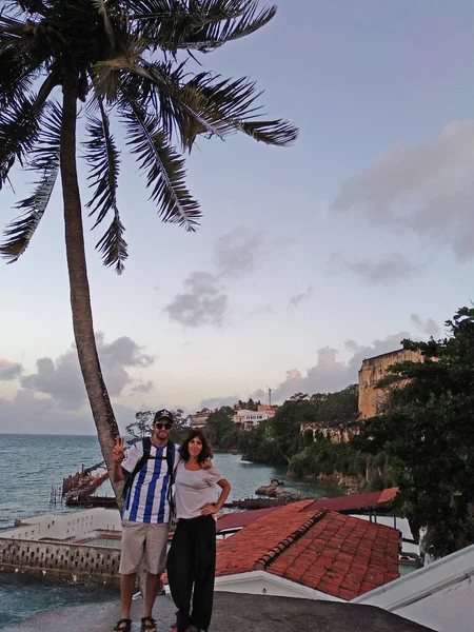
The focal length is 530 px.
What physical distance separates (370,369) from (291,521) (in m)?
46.9

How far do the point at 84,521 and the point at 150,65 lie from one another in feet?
99.7

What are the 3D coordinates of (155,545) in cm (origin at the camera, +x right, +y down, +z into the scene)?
(-62, 173, 400)

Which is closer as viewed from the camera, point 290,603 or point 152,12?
point 290,603

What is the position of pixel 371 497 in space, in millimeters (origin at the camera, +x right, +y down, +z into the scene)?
(3751, 5075, 14766)

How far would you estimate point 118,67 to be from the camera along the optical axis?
545cm

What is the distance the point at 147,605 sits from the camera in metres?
3.94

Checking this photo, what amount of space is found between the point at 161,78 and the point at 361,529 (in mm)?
8801

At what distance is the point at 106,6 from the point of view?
6031mm

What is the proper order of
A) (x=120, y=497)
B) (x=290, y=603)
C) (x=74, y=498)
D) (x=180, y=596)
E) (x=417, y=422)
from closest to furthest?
1. (x=180, y=596)
2. (x=290, y=603)
3. (x=120, y=497)
4. (x=417, y=422)
5. (x=74, y=498)

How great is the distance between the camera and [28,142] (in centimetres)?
759

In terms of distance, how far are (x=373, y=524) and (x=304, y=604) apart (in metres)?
7.38

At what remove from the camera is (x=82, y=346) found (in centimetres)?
608

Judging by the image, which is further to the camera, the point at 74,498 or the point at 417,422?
the point at 74,498

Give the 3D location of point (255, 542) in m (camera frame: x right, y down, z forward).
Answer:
(0.30, 3.69, 8.59)

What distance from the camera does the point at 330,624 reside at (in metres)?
4.05

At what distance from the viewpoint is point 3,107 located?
23.3 feet

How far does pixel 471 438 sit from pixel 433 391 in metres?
1.14

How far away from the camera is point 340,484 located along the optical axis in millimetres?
53156

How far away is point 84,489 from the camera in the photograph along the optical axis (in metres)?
57.3

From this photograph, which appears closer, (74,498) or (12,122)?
(12,122)

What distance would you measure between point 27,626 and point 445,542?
15.3 ft

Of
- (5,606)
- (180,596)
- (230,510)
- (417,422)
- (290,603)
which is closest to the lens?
(180,596)
